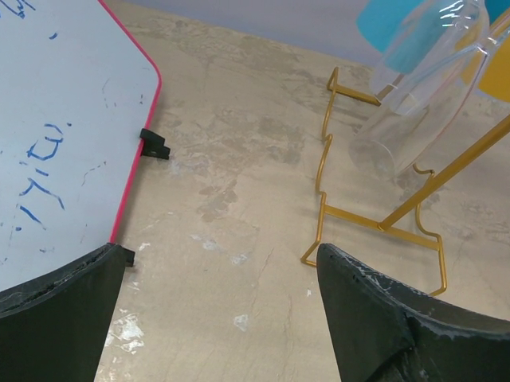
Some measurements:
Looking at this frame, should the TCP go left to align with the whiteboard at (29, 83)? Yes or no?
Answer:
yes
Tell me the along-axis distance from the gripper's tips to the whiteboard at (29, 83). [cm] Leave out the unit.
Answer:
19.3
